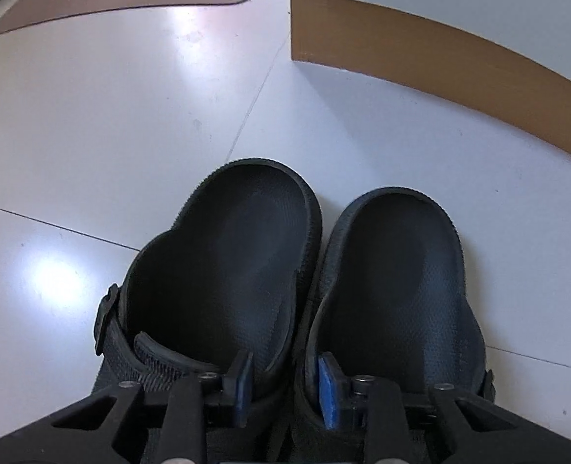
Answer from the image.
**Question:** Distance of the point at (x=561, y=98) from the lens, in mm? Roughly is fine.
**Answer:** I'd say 232 mm.

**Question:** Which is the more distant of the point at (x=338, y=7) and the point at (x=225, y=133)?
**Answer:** The farther one is the point at (x=225, y=133).

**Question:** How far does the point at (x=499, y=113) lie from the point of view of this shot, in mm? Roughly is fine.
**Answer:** Somewhere near 287 mm.

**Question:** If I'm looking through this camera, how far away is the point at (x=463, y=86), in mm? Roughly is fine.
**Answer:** It's roughly 281 mm from the lens.

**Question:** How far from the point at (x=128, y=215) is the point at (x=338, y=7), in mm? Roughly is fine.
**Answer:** Around 240 mm, point to point.

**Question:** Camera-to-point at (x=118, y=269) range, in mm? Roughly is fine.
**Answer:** 257 mm or so.

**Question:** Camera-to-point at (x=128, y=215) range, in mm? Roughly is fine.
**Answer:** I'd say 276 mm.

